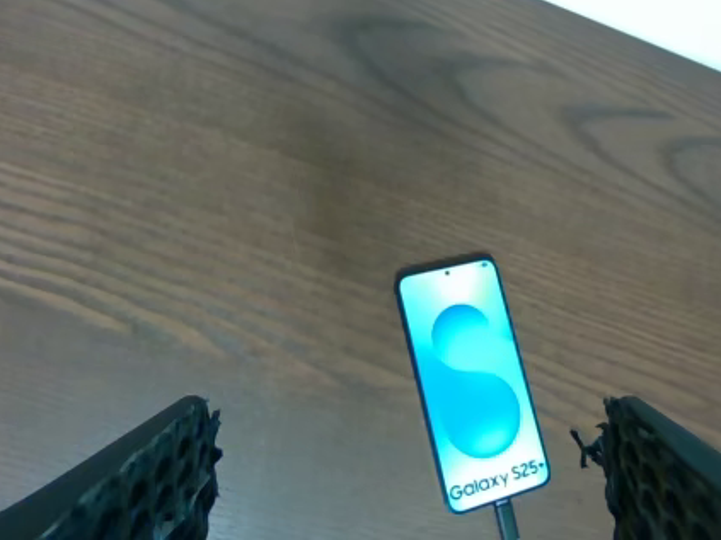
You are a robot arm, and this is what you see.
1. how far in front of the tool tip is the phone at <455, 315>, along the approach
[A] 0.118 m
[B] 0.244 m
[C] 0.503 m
B
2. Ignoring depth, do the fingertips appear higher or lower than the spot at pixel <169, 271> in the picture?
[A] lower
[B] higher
A
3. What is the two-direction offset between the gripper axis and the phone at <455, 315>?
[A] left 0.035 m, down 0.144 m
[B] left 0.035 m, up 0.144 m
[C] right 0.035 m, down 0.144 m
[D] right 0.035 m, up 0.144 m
C
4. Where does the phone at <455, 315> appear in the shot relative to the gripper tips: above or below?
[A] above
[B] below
A
